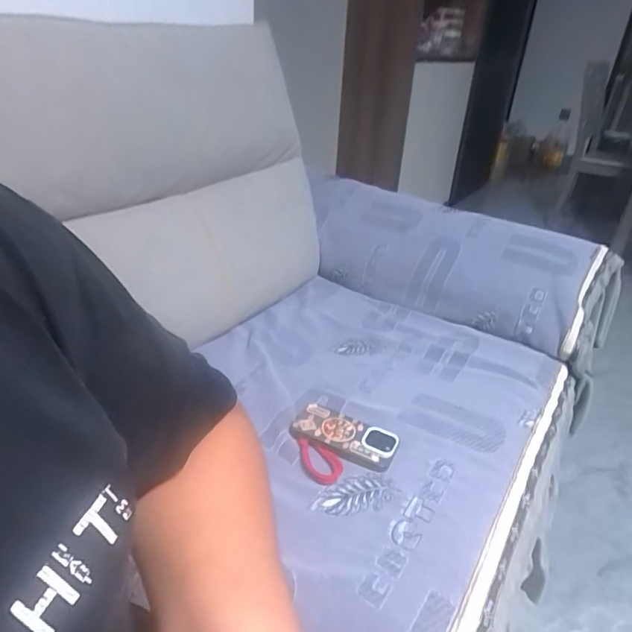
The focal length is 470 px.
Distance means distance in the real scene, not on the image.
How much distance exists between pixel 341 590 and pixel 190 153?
2.045ft

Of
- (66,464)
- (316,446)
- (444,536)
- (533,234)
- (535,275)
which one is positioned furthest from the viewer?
(533,234)

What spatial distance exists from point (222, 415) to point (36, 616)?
0.183 metres

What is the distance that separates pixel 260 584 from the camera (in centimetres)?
22.3

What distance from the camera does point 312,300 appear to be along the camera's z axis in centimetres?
103.2

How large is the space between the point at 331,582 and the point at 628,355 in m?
1.630

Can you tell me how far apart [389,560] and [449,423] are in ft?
0.820

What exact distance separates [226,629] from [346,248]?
3.189ft

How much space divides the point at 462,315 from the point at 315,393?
0.378m

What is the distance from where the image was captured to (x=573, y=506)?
1113 mm

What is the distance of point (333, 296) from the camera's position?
1.072m

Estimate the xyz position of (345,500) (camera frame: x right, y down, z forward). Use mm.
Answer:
(37, 232, 592)

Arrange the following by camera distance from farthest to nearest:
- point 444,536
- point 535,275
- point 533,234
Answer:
point 533,234
point 535,275
point 444,536

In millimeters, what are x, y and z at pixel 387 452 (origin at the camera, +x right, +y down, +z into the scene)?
(98, 188, 647)

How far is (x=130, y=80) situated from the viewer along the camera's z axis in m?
0.656

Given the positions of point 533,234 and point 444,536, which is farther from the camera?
point 533,234

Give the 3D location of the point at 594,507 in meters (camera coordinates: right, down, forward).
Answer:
(0.659, 0.454, 1.116)

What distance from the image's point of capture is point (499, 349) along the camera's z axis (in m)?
0.902

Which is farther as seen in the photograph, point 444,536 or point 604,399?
point 604,399

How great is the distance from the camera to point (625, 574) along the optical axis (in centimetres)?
97.7

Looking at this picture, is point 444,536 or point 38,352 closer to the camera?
point 38,352

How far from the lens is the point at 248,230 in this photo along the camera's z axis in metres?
0.956

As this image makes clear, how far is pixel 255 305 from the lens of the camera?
3.261ft
